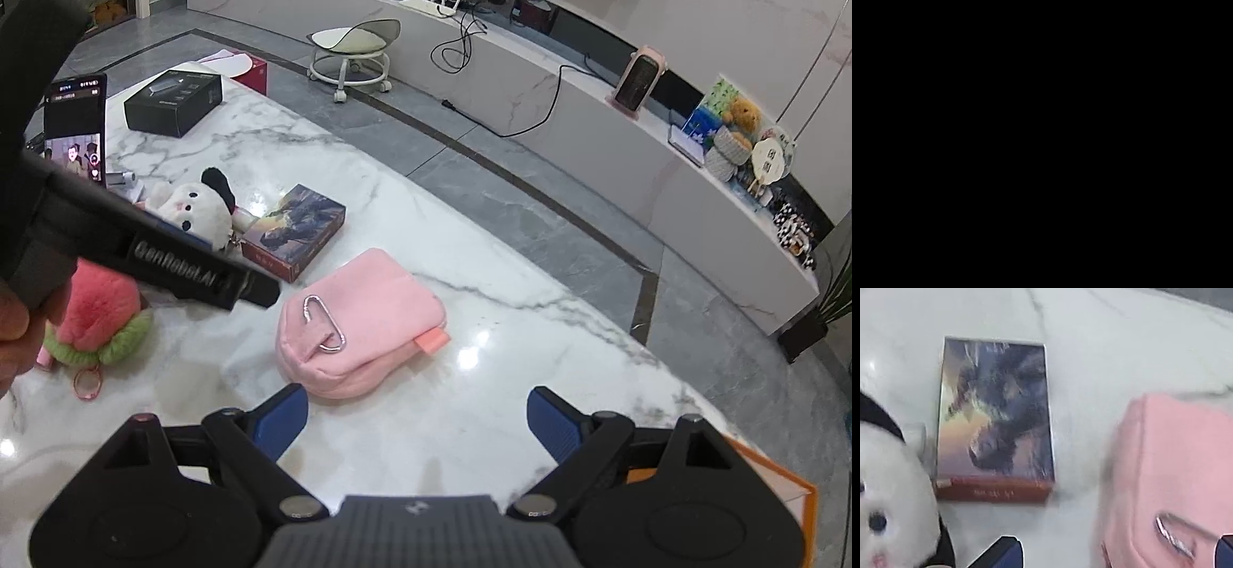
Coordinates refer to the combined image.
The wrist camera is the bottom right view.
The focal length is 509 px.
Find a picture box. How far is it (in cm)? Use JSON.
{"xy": [993, 418], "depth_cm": 24.7}
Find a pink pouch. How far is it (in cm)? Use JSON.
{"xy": [1187, 509], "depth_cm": 23.2}
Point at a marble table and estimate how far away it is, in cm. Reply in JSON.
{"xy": [1187, 326], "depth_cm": 36.8}
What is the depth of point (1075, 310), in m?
0.341
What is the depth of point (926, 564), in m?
0.183
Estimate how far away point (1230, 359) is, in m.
0.363
